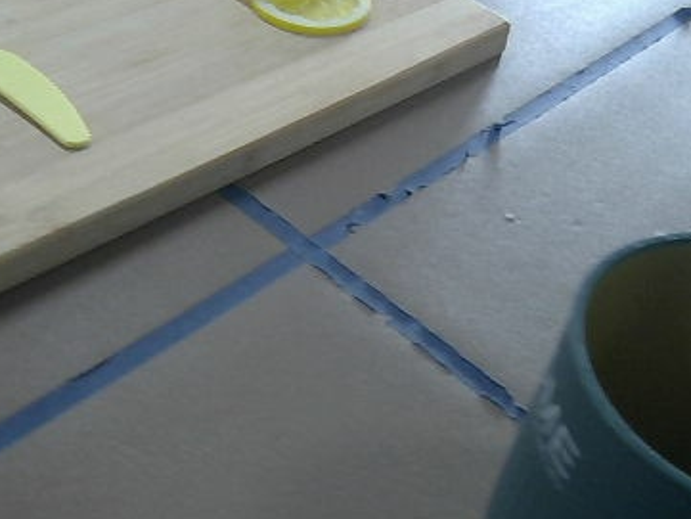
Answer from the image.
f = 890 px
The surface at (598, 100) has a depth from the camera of 44.7 centimeters.
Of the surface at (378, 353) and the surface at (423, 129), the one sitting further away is the surface at (423, 129).
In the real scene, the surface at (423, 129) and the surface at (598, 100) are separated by 9.7 centimeters, point to point.
